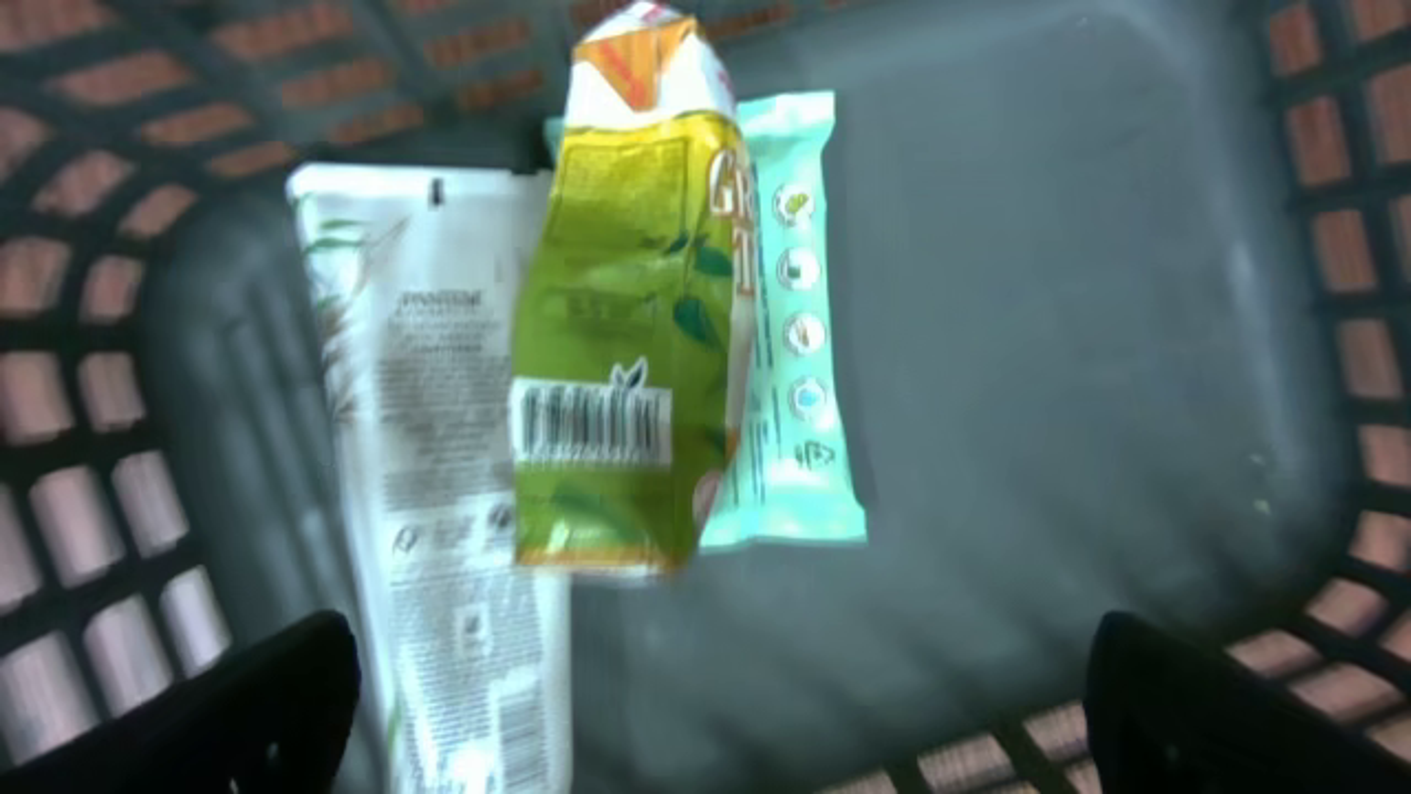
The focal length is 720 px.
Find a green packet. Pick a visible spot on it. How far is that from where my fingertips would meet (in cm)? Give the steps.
Where the fingertips would meet: at (701, 652), depth ≈ 9.5 cm
Green packet: at (785, 499), depth ≈ 21.6 cm
Ahead = object depth - fingertip depth = 21.6 - 9.5 = 12.1 cm
Right of the fingertips ≈ 2.4 cm
Down from the fingertips ≈ -0.3 cm
Total distance = sqrt(ahead^2 + right^2 + down^2) = sqrt(12.1^2 + 2.4^2 + (-0.3)^2) = 12.3 cm
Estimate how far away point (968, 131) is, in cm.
23.8
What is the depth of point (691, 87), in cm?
17.2
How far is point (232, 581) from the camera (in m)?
0.209
